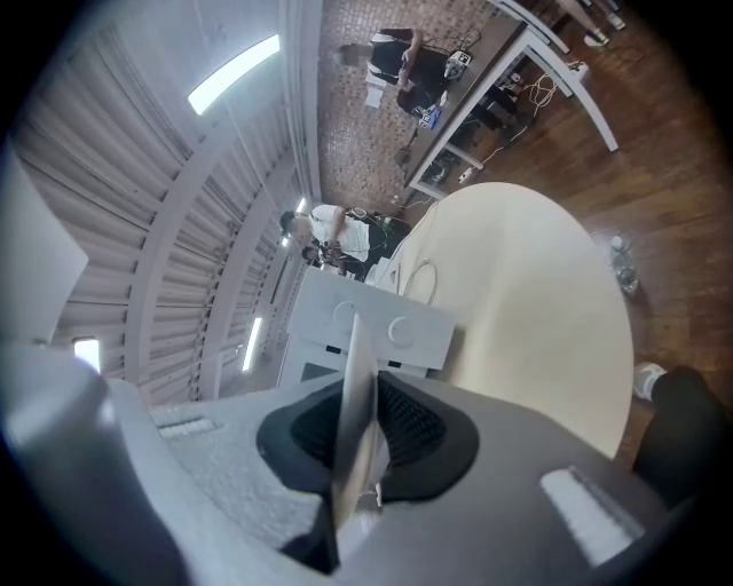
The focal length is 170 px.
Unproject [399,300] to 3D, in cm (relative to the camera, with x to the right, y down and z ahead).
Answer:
(3.9, 1.4, 23.3)

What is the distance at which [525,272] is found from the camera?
0.174m

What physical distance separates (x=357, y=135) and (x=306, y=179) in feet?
5.788

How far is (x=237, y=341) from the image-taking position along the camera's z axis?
3.412 metres

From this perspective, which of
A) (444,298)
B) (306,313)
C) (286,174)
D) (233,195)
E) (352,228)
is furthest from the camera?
(286,174)

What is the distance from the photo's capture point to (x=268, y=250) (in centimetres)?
385.8

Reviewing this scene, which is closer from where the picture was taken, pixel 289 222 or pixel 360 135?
pixel 289 222

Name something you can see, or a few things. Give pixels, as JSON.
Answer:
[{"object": "microwave", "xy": [368, 333]}, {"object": "plate", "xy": [353, 377]}]

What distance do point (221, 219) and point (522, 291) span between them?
3117mm

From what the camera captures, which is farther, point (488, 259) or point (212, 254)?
point (212, 254)

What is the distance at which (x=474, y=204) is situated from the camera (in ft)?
1.027

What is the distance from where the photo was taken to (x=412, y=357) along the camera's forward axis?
0.802 feet

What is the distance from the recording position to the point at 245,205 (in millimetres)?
2383

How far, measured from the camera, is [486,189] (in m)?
0.282

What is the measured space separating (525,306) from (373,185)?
4.214 metres

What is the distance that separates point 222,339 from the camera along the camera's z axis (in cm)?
232.9

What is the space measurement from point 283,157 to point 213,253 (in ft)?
7.482

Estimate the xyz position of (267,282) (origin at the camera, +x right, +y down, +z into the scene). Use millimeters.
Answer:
(-2735, -207, 4205)
